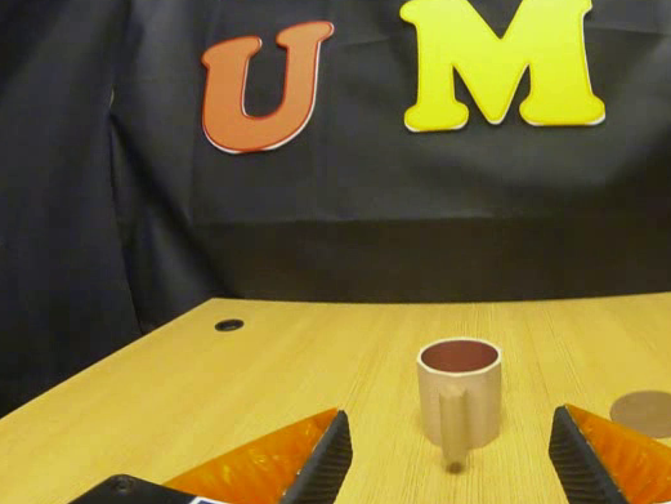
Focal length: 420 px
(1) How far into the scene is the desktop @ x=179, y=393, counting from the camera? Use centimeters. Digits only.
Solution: 48.6
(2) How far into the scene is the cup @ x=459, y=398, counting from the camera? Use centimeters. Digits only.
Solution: 28.4
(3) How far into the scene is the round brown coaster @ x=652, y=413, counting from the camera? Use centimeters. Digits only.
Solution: 29.6
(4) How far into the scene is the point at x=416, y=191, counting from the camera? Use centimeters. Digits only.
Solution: 67.1
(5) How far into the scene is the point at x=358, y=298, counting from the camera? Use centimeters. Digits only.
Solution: 77.3
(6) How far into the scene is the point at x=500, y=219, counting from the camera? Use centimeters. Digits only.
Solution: 62.8
